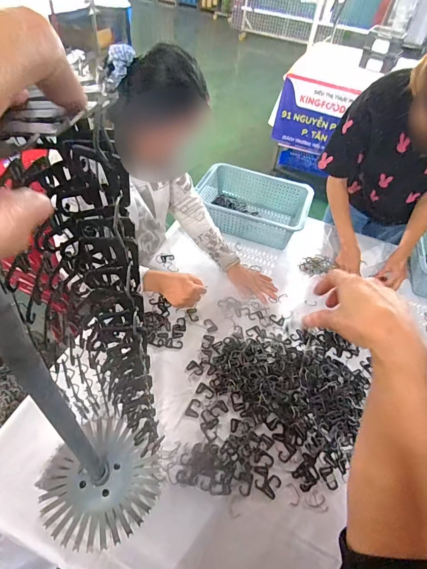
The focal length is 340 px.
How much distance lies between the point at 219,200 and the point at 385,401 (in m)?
1.13

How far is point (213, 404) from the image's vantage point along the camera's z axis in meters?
0.78

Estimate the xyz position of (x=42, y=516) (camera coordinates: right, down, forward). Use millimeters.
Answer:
(-295, 400, 587)

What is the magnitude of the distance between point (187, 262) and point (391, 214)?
0.74 metres

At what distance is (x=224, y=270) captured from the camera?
105.5 cm

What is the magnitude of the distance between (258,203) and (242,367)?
71.9 cm

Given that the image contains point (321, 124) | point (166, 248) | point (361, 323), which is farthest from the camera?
point (321, 124)

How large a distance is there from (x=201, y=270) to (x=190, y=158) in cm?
35.4

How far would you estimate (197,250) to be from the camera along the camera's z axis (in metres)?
1.14

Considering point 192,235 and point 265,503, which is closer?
point 265,503

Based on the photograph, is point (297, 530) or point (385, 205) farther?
point (385, 205)

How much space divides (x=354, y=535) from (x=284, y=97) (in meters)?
2.69

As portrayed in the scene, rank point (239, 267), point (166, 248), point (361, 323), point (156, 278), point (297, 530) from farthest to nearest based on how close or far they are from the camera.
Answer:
point (166, 248) > point (239, 267) > point (156, 278) > point (297, 530) > point (361, 323)

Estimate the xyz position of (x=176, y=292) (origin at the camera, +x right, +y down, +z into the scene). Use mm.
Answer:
(-90, 20, 828)

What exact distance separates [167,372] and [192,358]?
7.4cm

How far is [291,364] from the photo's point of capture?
33.93 inches

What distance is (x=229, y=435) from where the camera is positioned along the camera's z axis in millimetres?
732

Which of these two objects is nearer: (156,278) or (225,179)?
(156,278)

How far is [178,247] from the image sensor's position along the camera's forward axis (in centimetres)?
113.5

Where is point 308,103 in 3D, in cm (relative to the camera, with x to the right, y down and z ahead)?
(66.8, -127.0, 238.6)

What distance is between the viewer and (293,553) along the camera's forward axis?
60.2cm

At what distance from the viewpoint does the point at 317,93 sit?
7.611 ft

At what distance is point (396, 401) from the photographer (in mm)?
283
